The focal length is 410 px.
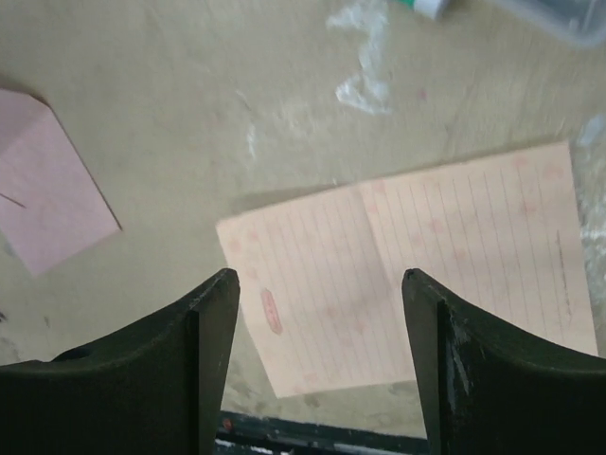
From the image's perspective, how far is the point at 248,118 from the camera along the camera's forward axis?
0.264 meters

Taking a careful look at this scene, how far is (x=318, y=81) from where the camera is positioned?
0.236 meters

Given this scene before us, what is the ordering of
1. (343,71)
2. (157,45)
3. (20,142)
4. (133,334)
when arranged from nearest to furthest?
(133,334)
(343,71)
(157,45)
(20,142)

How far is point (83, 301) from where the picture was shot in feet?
1.371

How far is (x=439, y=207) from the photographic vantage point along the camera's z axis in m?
0.231

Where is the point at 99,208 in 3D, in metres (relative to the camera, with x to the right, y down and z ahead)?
(-0.171, -0.016, 0.355)

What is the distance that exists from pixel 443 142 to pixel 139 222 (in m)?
0.245

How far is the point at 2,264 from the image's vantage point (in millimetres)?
460

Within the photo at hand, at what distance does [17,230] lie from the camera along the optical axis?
0.422 meters

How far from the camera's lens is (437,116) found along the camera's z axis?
214mm

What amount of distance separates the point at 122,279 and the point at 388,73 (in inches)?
11.53

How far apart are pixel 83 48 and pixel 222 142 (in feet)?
0.415

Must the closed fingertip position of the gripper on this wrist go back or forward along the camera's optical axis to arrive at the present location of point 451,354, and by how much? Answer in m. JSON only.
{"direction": "back", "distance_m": 0.056}

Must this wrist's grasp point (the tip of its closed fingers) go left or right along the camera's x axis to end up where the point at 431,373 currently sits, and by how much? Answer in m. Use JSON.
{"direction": "right", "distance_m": 0.028}

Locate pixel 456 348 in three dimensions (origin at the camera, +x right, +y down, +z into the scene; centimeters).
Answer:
(3.4, 2.6, 8.8)

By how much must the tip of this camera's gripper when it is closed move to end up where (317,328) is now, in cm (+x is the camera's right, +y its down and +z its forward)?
(0.5, 4.6, 15.3)

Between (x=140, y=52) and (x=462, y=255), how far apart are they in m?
0.246

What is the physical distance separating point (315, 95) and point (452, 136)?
3.19 inches

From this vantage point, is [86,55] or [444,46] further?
[86,55]

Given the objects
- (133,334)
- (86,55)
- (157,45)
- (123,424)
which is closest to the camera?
(123,424)

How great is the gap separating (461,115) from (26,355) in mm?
563

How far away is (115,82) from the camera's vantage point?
30.0 cm

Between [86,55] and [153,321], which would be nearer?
[153,321]

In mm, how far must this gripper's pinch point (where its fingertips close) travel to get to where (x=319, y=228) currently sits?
126

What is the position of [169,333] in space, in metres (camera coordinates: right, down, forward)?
(-0.029, 0.023, 0.090)

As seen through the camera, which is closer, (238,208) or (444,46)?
(444,46)

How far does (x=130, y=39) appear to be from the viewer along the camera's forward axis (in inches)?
11.07
